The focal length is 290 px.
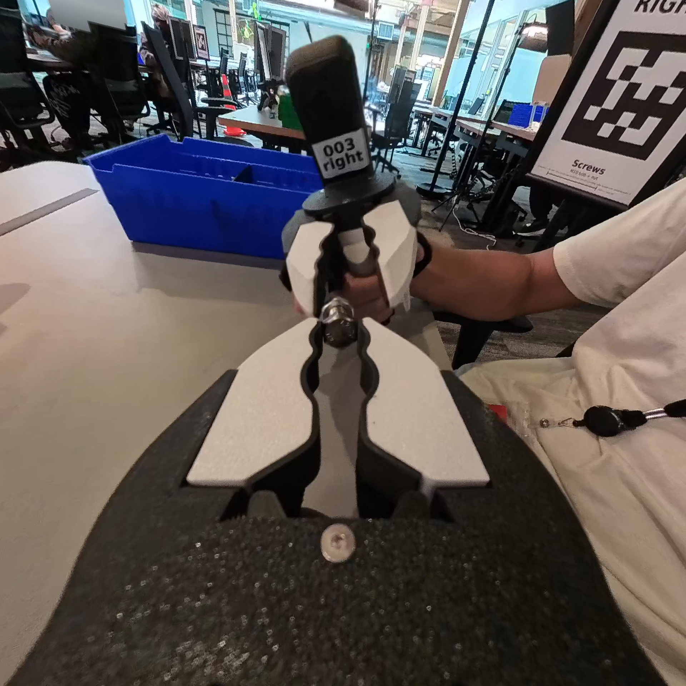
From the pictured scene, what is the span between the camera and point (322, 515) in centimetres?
19.1

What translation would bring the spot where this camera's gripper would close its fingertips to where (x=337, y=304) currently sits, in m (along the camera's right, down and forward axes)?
(-0.001, -0.008, -0.008)

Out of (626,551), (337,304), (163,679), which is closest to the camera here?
(163,679)

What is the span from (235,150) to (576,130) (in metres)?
0.65

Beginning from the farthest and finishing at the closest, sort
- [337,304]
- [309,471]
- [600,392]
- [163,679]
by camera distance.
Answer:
[600,392], [337,304], [309,471], [163,679]

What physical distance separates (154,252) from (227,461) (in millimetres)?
442

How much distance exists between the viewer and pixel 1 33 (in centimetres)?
175.4

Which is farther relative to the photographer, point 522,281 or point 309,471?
point 522,281

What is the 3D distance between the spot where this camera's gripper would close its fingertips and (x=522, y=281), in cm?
35.4

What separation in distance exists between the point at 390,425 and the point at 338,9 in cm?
287.4

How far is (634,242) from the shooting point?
0.32 m

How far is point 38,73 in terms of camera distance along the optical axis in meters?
2.74

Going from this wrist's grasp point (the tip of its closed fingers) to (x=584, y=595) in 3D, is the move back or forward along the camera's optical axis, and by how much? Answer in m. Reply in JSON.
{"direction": "back", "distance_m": 0.097}

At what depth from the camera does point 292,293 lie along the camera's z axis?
371 mm

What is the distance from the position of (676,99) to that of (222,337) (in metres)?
0.78

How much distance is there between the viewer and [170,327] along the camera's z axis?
301 mm

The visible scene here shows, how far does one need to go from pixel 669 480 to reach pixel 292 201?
475mm

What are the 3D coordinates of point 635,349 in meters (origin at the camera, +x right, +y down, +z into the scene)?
(0.319, 0.007, 0.314)

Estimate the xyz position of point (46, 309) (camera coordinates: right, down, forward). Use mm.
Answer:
(-304, -34, 295)

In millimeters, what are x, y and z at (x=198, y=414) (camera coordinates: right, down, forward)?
(-39, 20, 78)

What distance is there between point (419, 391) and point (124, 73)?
13.317ft

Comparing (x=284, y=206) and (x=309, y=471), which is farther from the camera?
(x=284, y=206)

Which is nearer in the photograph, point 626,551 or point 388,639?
point 388,639

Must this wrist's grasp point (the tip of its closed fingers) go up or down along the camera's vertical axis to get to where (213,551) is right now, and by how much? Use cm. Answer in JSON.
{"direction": "down", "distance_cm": 4.4}

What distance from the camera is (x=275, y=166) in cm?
51.7

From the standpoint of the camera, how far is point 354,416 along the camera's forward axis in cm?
25.1

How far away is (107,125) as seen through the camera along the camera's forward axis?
9.328 feet
